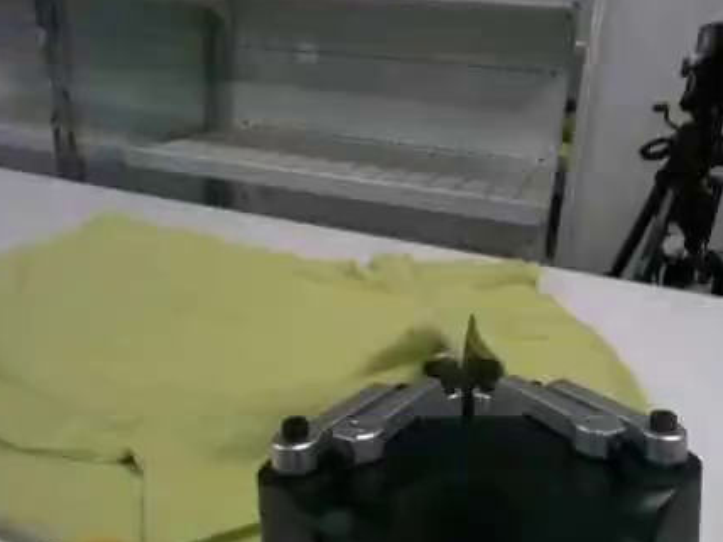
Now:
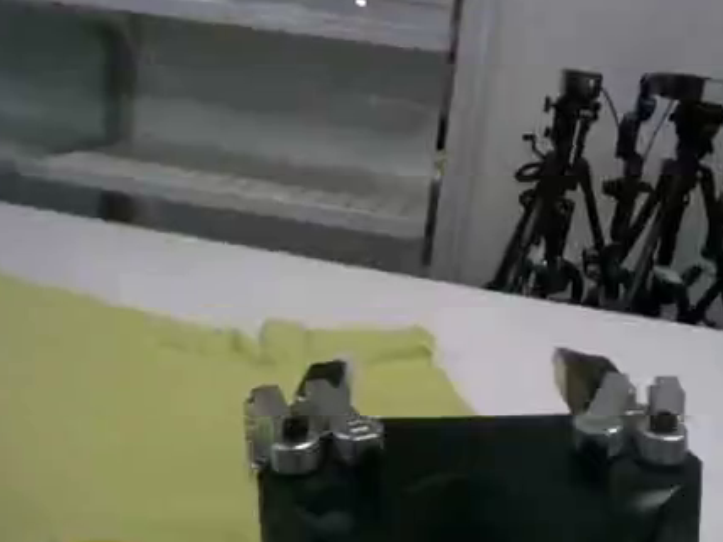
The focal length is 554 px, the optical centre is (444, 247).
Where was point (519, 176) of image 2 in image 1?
[644, 154]
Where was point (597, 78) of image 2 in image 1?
out of view
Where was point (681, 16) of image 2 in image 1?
out of view
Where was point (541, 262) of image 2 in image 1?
[677, 251]
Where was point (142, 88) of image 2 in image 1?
[241, 72]
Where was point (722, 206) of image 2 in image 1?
out of view
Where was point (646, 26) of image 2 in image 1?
out of view
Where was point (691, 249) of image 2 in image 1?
out of view
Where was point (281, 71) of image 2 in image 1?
[380, 47]
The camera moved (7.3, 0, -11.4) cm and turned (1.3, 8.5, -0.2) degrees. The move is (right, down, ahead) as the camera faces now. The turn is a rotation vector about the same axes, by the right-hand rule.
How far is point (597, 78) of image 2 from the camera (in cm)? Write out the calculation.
Match in image 1: out of view, so can't triangulate
Depth ≈ 103.2 cm
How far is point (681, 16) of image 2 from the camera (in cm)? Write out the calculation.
Match in image 1: out of view, so can't triangulate
Depth ≈ 141.6 cm
